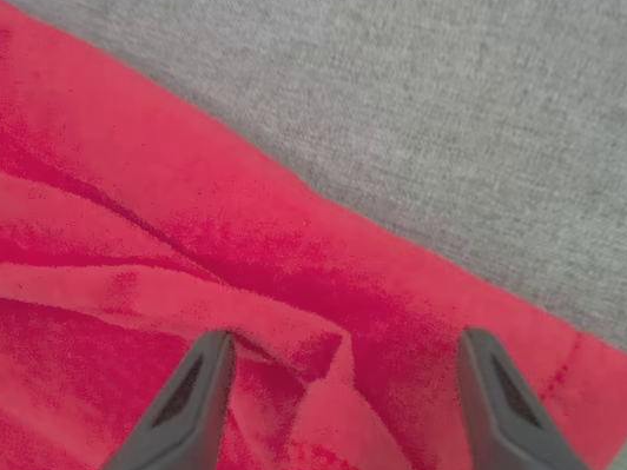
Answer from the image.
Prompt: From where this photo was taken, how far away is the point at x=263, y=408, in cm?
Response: 12.4 cm

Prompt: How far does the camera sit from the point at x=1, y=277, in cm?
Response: 13.7 cm

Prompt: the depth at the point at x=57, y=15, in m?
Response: 0.162 m

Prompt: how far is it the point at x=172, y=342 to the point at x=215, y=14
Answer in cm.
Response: 8.5 cm

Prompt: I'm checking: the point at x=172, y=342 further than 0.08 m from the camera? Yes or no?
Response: Yes

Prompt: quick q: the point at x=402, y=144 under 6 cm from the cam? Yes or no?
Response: No

